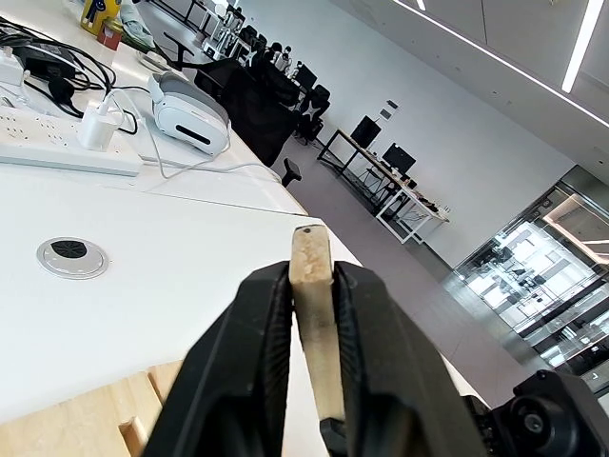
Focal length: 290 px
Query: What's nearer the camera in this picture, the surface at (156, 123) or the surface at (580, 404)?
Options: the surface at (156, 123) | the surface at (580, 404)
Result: the surface at (580, 404)
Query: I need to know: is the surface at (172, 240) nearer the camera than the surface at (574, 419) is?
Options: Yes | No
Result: No
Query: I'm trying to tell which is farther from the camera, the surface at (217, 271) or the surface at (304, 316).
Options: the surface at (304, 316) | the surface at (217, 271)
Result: the surface at (217, 271)
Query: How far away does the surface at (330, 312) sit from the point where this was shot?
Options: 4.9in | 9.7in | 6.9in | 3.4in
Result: 3.4in
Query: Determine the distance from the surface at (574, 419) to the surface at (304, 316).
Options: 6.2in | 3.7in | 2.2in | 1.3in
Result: 6.2in
